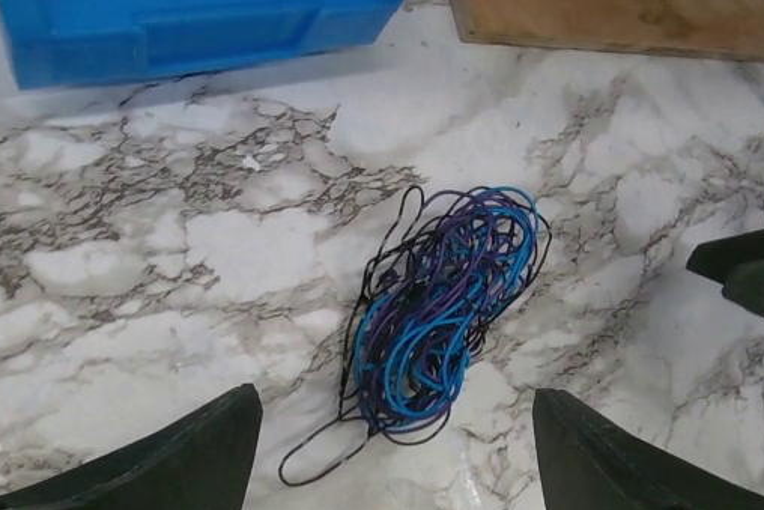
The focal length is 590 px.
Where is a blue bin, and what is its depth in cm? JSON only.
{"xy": [81, 21], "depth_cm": 19.1}
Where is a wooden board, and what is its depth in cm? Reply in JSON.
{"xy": [763, 14], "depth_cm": 49.4}
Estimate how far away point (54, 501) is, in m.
0.08
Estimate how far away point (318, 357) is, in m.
0.27
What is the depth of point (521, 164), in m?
0.35
